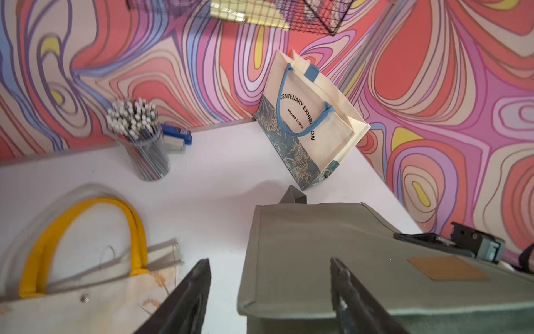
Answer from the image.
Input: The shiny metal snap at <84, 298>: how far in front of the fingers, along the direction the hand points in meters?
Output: Looks like 0.128 m.
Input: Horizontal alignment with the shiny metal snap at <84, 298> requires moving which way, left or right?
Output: Left, no doubt.
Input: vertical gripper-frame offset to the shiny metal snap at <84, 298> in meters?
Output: Just 0.252 m down.
